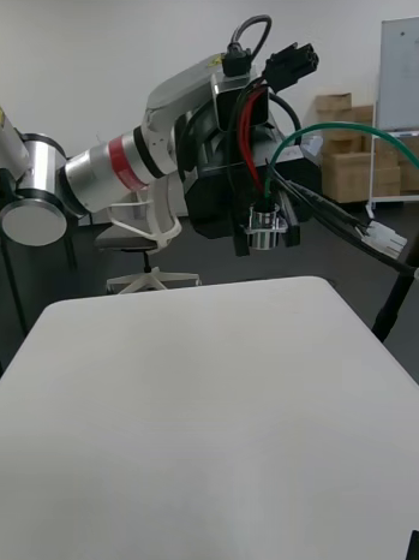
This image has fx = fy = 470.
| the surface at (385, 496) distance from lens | 534 millimetres |
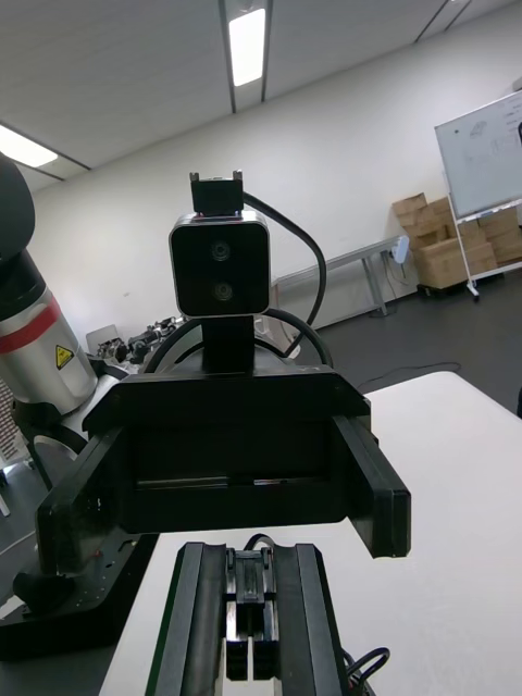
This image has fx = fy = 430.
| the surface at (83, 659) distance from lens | 1486 millimetres |
